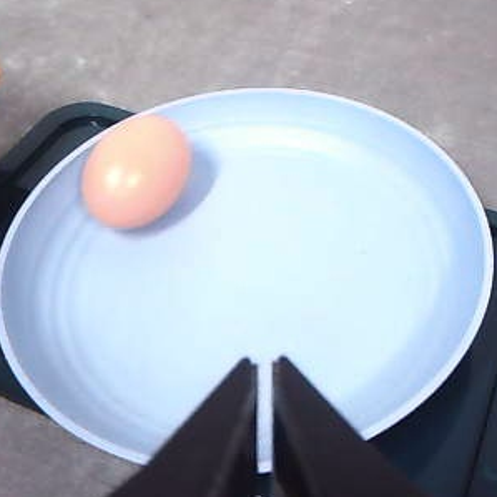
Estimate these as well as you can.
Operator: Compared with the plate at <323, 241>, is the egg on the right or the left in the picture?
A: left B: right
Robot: A
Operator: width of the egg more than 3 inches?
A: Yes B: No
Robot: B
